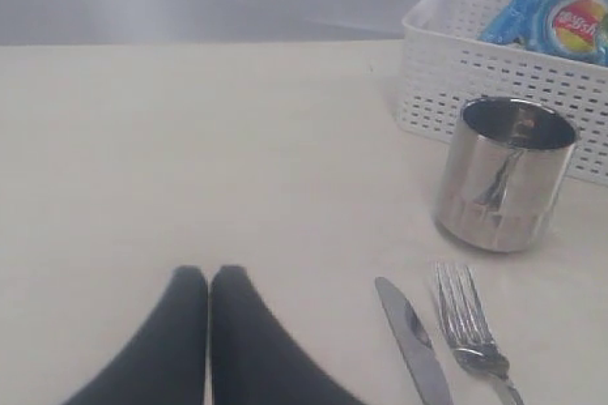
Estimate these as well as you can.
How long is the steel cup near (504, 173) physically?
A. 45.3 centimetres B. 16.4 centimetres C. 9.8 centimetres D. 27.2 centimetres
C
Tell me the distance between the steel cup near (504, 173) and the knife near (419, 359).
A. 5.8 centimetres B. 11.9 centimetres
B
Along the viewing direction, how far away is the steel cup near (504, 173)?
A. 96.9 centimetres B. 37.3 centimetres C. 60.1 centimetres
B
